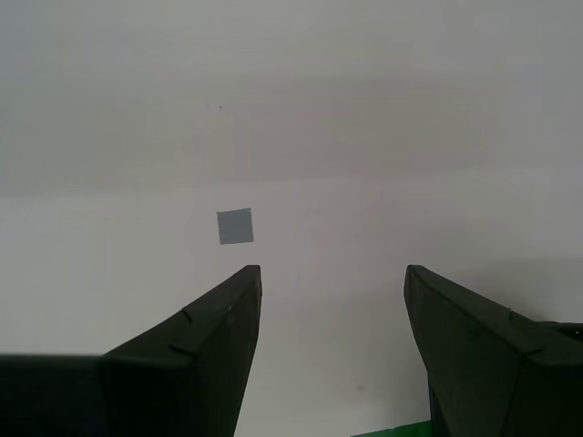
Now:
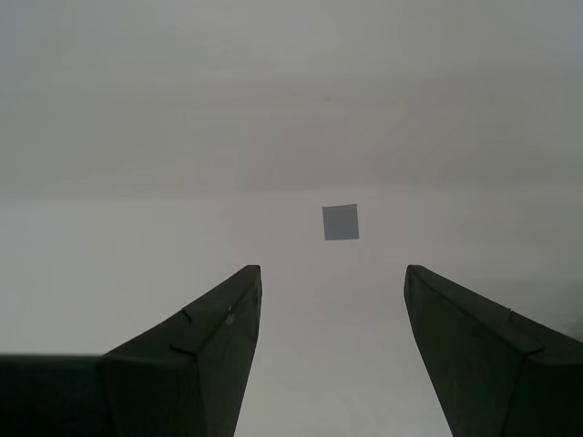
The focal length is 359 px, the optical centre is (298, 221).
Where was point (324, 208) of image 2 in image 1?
[219, 214]
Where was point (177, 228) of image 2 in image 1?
[69, 238]
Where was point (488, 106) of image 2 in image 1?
[376, 113]
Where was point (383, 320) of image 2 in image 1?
[279, 319]
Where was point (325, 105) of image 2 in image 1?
[220, 112]
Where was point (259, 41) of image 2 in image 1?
[153, 49]
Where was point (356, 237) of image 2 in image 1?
[250, 240]
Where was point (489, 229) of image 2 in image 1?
[378, 228]
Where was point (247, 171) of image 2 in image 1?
[142, 179]
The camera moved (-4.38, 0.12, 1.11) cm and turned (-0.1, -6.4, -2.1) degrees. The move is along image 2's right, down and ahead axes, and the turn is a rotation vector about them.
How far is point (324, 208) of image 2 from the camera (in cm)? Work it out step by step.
Match in image 1: (219, 214)
Lens distortion: small
Corrected for the turn = (219, 214) rotated by (0.1, 6.4, 2.1) degrees = (261, 211)
Shift in x = 261 - 324 = -63 px
Pixels from centre = 261 - 298 = -37 px
Depth = (focal length × move right - pixels from centre × move ahead) / shift = (359 × (-4.38) - (-37) × 1.11) / (-63) = (-1572.42 - (-41.07)) / (-63) = -1531.35 / (-63) = 24.3 cm
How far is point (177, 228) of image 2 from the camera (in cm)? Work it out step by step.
Match in image 1: (69, 238)
Lens distortion: small
Corrected for the turn = (69, 238) rotated by (0.1, 6.4, 2.1) degrees = (121, 229)
Shift in x = 121 - 177 = -56 px
Pixels from centre = 121 - 298 = -177 px
Depth = (focal length × move right - pixels from centre × move ahead) / shift = (359 × (-4.38) - (-177) × 1.11) / (-56) = (-1572.42 - (-196.47)) / (-56) = -1375.95 / (-56) = 24.6 cm
